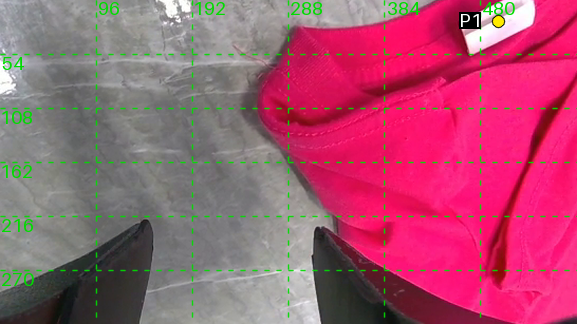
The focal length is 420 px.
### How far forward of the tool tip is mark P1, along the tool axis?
Looks like 0.08 m.

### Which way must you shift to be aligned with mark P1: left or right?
Should be right.

